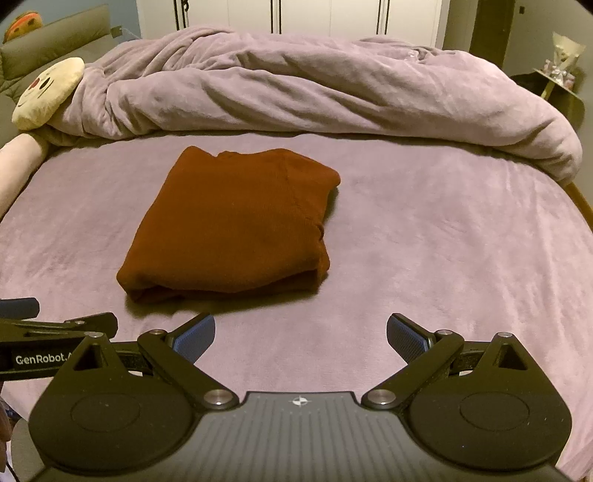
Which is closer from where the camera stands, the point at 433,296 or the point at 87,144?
the point at 433,296

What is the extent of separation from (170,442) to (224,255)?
8.65 inches

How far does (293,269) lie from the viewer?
0.252 m

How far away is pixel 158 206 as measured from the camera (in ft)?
0.971

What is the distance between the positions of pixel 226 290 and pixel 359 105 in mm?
405

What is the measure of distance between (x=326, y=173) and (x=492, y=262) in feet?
0.801

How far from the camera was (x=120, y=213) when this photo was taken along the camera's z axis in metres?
0.365

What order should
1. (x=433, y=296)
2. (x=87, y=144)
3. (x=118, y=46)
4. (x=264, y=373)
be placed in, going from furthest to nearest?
(x=118, y=46)
(x=87, y=144)
(x=433, y=296)
(x=264, y=373)

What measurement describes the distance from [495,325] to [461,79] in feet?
1.562

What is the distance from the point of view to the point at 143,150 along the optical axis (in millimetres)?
489

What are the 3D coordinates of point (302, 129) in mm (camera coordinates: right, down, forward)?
(3, -226, 485)

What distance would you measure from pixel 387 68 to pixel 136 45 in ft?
2.994

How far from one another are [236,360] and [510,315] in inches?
11.78

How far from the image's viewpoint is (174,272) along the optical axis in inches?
9.40

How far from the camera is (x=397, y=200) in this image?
1.223 ft

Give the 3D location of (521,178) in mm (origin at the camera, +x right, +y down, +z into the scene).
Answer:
(461, -150, 425)

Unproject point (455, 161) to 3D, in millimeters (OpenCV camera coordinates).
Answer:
(288, -164, 436)

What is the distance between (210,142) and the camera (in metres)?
0.491

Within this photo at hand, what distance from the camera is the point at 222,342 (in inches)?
9.54

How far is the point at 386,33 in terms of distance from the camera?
1526mm

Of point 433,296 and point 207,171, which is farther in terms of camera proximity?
point 207,171

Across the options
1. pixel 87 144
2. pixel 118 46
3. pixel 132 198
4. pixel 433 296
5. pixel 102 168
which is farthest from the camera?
pixel 118 46
